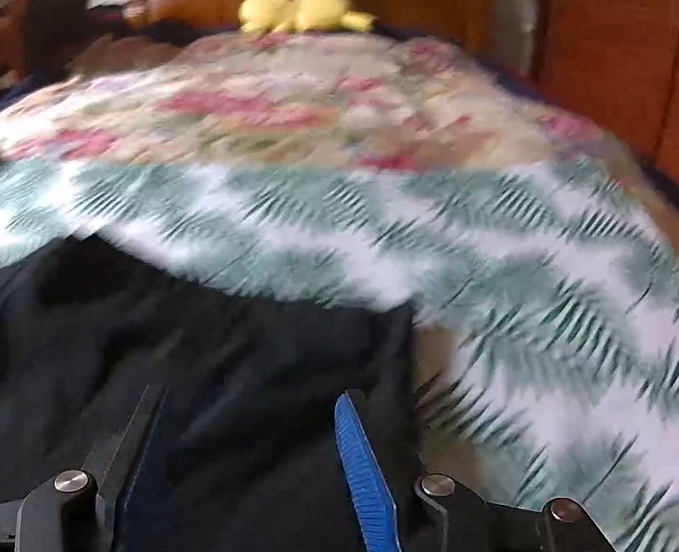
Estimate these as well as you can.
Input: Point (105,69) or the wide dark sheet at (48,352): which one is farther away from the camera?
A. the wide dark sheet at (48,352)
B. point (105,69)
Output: B.
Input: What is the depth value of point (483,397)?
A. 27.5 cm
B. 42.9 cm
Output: A.
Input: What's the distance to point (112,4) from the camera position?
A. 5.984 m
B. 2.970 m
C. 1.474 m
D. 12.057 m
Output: C.
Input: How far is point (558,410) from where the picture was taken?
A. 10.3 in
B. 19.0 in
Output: A.
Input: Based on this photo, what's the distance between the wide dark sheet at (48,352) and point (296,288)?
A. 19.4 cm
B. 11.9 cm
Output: A.
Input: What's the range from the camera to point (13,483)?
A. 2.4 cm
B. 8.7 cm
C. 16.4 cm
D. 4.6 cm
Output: C.
